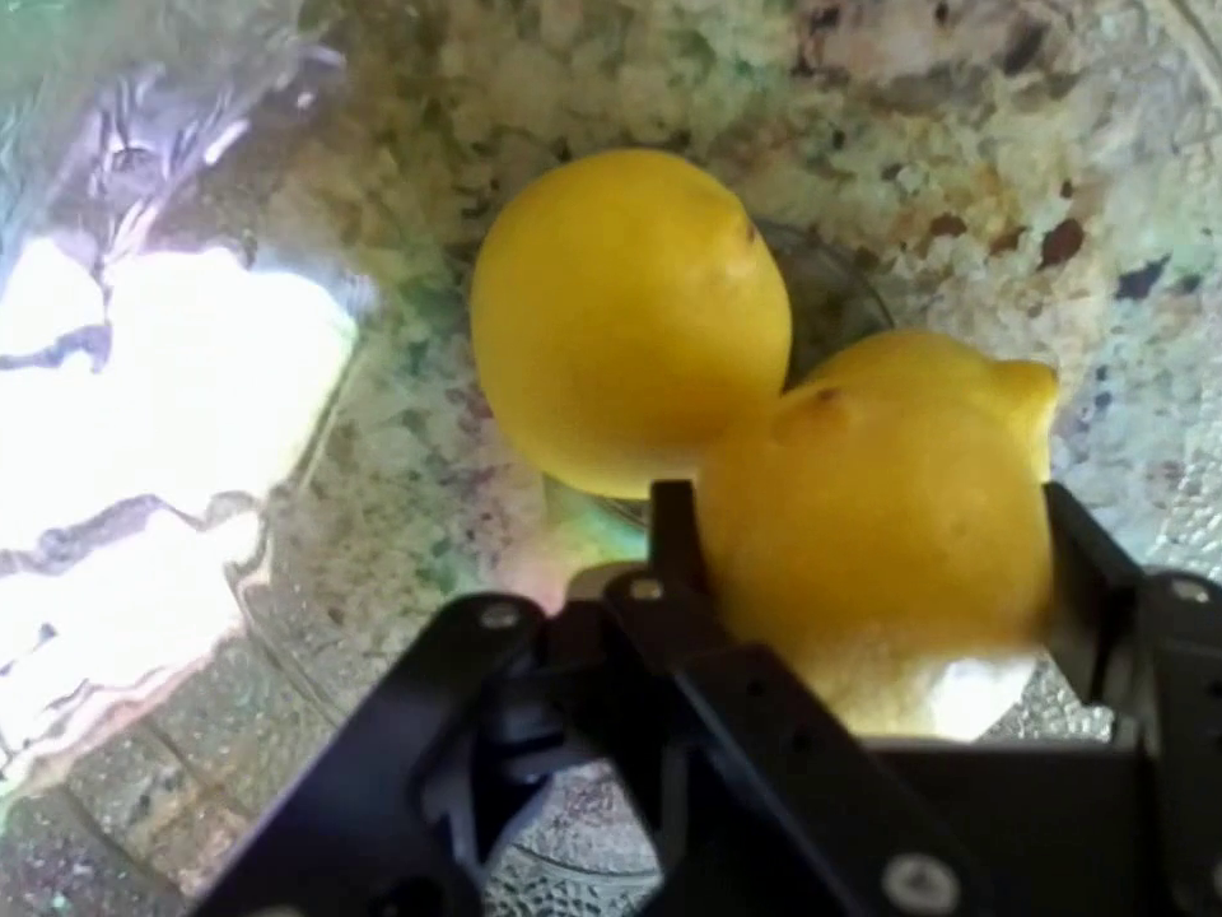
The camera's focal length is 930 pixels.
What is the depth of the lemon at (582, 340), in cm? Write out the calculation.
True size ≈ 6.0 cm
Opposite edges: (481, 388), (769, 253)
Size in pixels = √((769 − 481)² + (388 − 253)²) = 318 px
Distance from the camera = focal length × true size ÷ size in pixels = 930 × 6.0 ÷ 318 = 17.5 cm
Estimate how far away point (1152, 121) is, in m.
0.183
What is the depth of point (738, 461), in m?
0.147
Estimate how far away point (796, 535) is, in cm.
13.6
